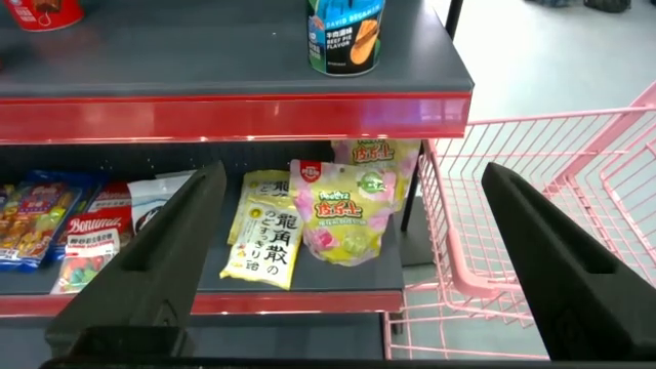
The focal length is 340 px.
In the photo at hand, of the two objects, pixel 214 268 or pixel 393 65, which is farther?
pixel 214 268

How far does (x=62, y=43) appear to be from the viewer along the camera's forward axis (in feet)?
1.237

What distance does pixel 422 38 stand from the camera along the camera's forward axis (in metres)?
0.350

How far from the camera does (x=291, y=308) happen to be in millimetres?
632

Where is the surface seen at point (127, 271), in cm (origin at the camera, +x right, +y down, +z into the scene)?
(-4.4, 2.0, 7.7)

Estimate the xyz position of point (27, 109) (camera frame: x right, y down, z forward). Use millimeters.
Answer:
(-263, -66, 305)

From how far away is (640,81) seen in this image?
6.432 ft

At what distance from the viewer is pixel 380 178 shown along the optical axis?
1.762 ft

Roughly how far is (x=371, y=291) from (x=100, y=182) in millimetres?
648

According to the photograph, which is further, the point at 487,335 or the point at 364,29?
the point at 487,335

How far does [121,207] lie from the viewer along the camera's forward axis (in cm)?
70.4

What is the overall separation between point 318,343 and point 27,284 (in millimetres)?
656

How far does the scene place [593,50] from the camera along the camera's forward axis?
2182mm

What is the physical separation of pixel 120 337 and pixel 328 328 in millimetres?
965

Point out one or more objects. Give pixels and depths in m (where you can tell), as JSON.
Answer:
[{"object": "patterned can", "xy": [346, 35], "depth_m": 0.277}, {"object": "pink cart", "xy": [582, 165]}]

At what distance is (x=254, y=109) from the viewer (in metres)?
0.298

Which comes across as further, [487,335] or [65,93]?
[487,335]

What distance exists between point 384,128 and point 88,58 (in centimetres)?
30.6
